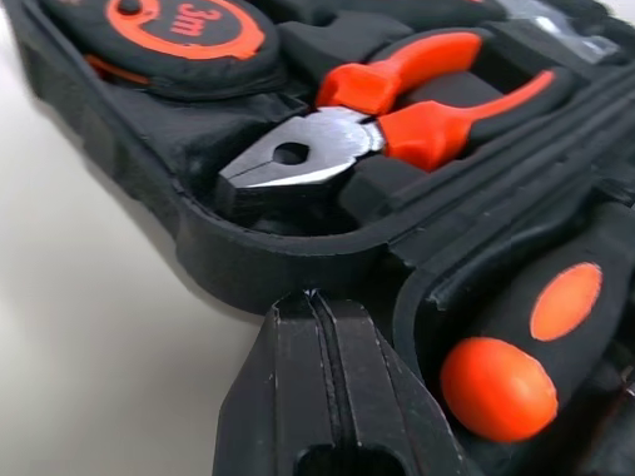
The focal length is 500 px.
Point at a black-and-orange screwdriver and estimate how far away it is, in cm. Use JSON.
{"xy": [539, 341], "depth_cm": 9.6}
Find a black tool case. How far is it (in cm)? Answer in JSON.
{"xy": [330, 407], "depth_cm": 6.1}
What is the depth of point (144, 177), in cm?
10.7
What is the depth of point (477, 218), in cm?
10.6
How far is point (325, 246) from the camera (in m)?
0.10
